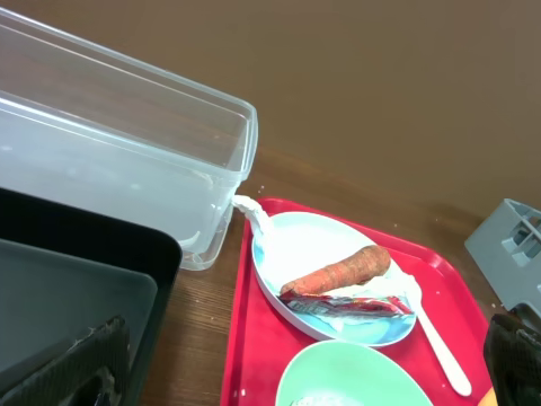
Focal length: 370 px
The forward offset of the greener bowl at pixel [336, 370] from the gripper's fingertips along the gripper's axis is 0.12 m.
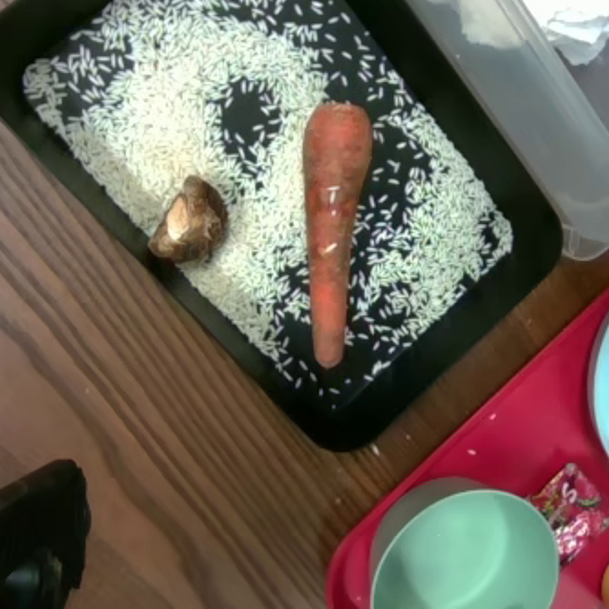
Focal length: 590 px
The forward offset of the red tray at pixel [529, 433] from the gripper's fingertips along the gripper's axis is 0.24 m.
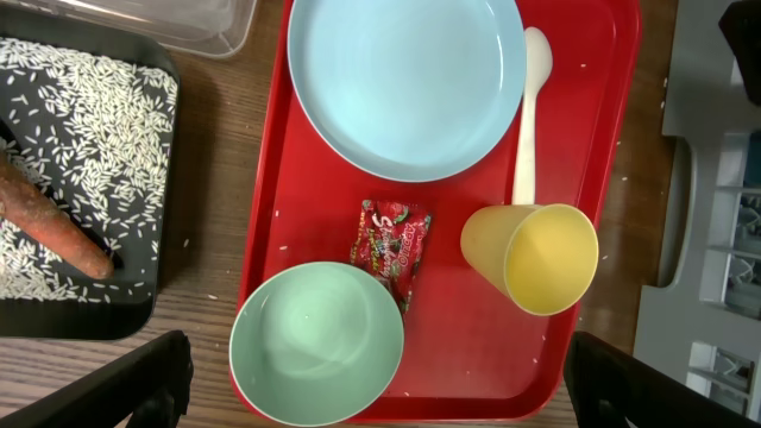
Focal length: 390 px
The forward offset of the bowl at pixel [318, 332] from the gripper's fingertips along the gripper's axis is 0.17 m.
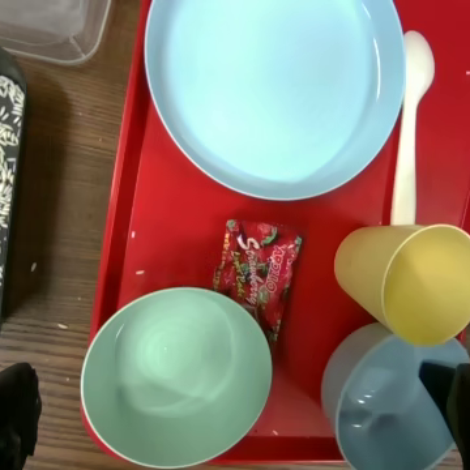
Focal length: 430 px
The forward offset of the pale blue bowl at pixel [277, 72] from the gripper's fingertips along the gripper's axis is 0.25 m.
